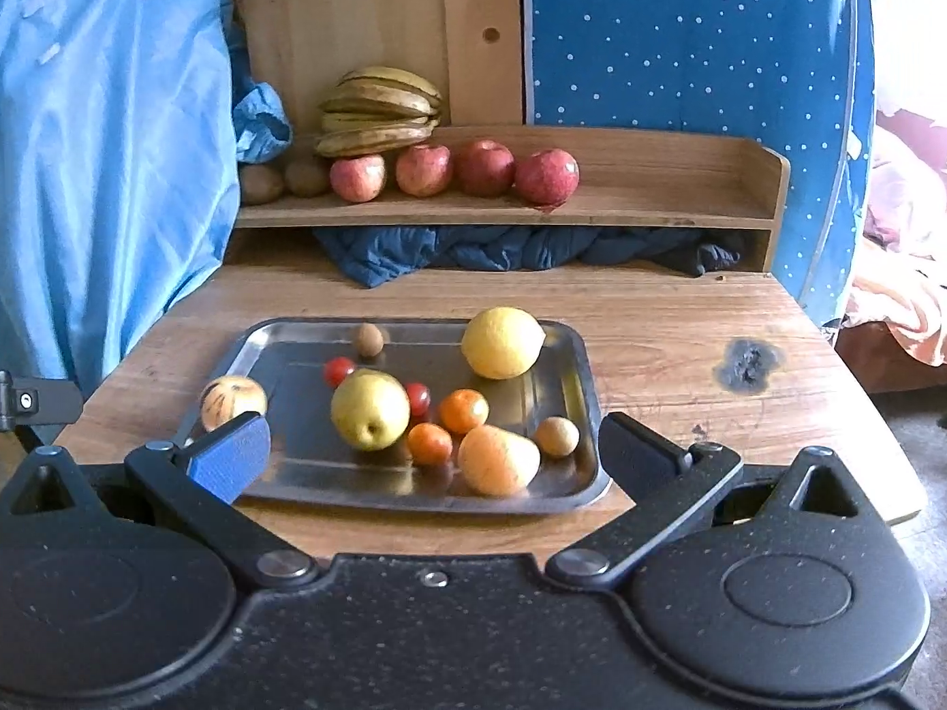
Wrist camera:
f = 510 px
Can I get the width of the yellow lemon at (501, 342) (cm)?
6.0 cm
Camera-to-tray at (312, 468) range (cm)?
34.3 cm
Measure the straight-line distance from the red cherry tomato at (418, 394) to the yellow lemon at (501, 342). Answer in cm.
7.4 cm
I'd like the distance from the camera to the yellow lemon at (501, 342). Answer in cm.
38.4 cm
